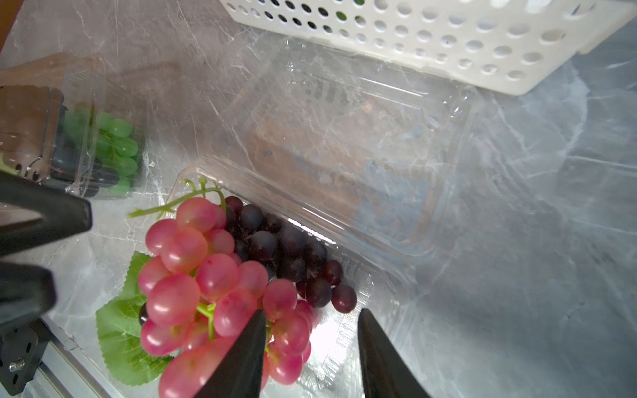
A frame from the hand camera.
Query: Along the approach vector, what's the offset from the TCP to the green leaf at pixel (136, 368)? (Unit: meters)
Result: 0.018 m
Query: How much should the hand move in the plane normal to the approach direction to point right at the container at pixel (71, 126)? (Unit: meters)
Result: 0.209 m left, 0.051 m up
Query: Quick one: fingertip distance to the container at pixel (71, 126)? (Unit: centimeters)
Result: 25.2 cm
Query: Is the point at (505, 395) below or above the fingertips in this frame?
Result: below
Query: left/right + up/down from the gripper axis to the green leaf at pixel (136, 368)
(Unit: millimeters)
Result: 112 mm left, 68 mm down
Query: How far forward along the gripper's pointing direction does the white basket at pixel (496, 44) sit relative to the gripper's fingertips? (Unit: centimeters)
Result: 9.2 cm
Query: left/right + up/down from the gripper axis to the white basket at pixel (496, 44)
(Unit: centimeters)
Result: 10.8 cm right, 10.3 cm up
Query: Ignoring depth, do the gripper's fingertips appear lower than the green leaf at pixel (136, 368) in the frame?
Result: no
